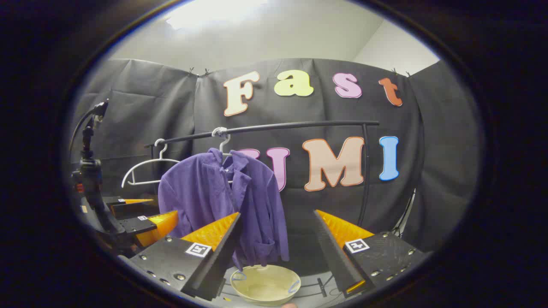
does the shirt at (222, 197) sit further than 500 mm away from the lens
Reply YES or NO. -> NO
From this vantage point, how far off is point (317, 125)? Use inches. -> 15.5 in
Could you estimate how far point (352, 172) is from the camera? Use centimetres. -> 66.0 cm
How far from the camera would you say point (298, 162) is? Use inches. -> 28.2 in
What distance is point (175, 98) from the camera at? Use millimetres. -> 601 mm
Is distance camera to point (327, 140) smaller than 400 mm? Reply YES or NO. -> NO
